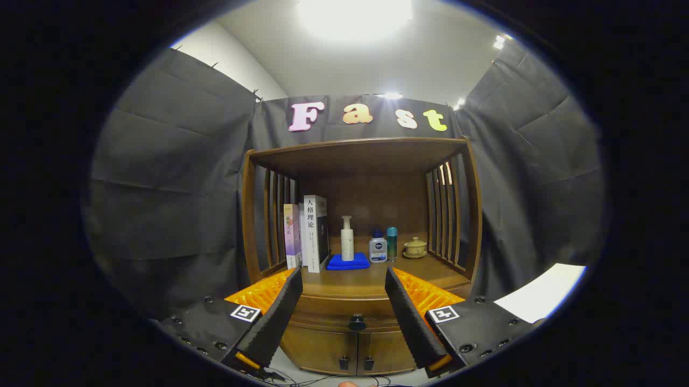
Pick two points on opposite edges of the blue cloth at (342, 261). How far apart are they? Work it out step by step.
True span ≈ 12.3 cm
Edge pixels: (328, 263), (367, 260)
Span in the image = √((367 − 328)² + (263 − 260)²) = 39 px
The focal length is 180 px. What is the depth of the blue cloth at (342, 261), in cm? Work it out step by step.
Distance from the camera = focal length × true span / span in the image = 180 × 12.3 / 39 = 56.8 cm
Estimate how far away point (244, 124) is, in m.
1.045
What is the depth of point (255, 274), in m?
0.367
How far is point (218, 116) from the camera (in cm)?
80.4
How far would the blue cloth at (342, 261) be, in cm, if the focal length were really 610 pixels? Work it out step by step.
Distance from the camera = focal length × true span / span in the image = 610 × 12.3 / 39 = 192.4 cm
